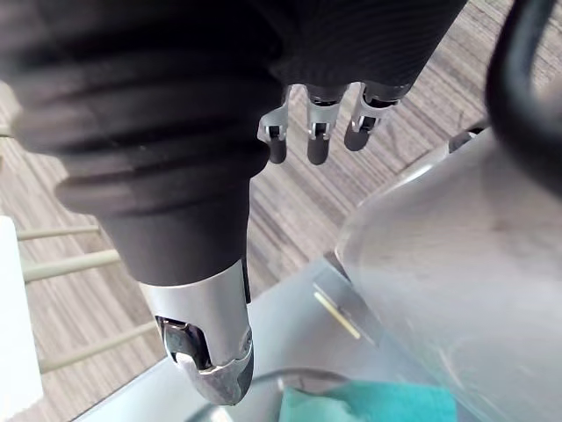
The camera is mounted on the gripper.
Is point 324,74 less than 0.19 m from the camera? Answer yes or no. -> Yes
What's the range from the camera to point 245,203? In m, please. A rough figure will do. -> 0.07 m
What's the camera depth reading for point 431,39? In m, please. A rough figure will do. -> 0.08 m
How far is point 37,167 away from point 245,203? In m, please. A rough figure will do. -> 1.43 m
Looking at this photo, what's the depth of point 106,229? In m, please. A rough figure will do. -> 0.06 m
